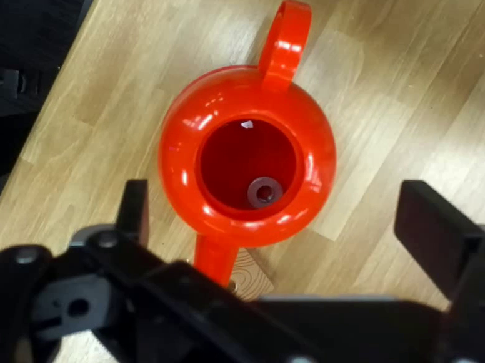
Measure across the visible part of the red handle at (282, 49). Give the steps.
Real size ≈ 4.5 cm
Edges: (269, 90), (299, 1)
Size in the image = √((299 − 269)² + (90 − 1)²) = 94 px
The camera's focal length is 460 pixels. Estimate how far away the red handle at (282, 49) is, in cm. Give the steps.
Depth = focal length × real size ÷ size in the image = 460 × 4.5 ÷ 94 = 22.0 cm
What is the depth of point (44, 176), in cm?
32.8
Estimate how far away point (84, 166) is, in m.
0.325
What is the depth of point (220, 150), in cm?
30.5
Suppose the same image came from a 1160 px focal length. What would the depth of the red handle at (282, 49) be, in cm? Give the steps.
Depth = focal length × real size ÷ size in the image = 1160 × 4.5 ÷ 94 = 55.5 cm
